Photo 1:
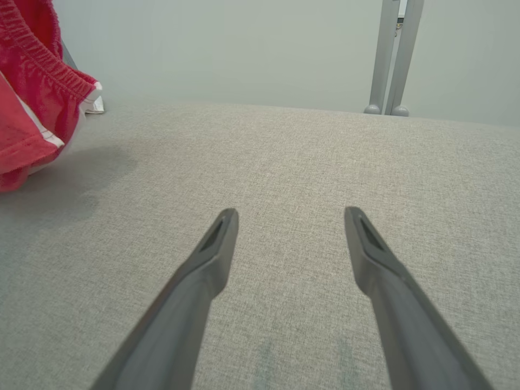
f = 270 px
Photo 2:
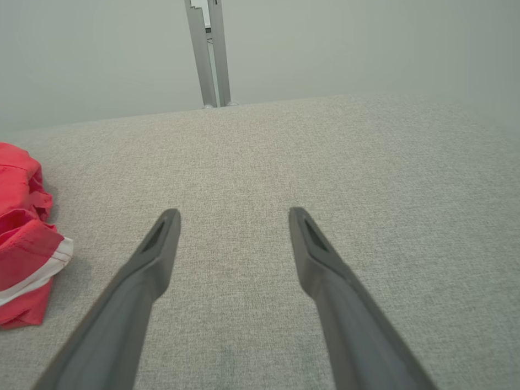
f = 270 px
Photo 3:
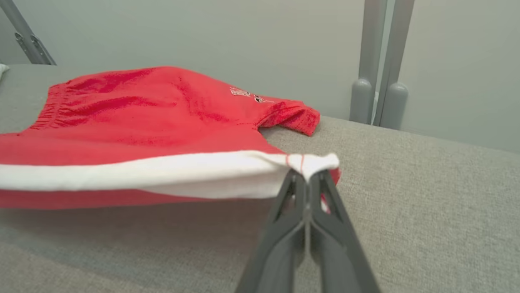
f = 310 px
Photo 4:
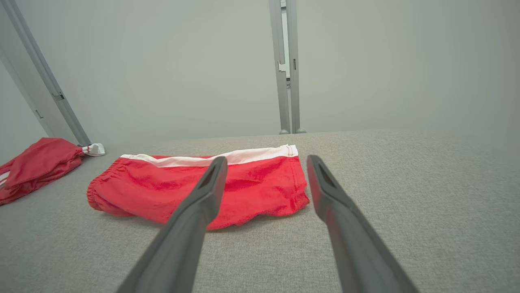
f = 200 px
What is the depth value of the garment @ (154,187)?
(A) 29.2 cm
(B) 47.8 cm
(A) 29.2 cm
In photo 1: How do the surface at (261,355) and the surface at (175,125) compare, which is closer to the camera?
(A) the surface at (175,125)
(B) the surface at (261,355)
(B) the surface at (261,355)
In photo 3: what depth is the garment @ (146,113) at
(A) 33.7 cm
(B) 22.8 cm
(A) 33.7 cm
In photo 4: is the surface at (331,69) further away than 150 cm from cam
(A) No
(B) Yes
(A) No
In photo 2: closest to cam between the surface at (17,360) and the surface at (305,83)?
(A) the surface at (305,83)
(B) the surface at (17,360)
(B) the surface at (17,360)
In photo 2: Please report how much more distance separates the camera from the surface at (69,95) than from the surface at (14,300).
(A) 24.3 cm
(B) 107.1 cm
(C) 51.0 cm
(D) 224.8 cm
(C) 51.0 cm
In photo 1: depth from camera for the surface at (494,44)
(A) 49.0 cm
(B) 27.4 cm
(A) 49.0 cm
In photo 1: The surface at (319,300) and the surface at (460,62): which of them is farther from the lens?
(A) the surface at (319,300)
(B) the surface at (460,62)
(B) the surface at (460,62)
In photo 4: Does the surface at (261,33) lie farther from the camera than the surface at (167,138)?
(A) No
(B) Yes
(A) No
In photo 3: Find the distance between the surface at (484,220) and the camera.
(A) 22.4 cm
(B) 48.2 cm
(A) 22.4 cm
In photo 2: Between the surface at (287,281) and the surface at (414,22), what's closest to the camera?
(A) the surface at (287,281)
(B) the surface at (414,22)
(A) the surface at (287,281)
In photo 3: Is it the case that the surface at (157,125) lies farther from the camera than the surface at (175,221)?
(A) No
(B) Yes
(B) Yes
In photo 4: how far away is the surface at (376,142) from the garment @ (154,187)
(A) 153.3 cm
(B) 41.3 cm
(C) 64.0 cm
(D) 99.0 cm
(B) 41.3 cm
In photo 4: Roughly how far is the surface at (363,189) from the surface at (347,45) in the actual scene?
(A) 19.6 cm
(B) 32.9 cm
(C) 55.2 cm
(C) 55.2 cm
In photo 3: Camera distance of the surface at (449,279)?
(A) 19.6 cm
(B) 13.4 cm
(A) 19.6 cm
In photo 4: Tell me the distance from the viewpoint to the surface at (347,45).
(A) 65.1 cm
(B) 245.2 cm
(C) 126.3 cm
(A) 65.1 cm
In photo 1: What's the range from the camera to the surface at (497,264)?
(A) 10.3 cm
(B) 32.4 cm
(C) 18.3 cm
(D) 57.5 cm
(C) 18.3 cm
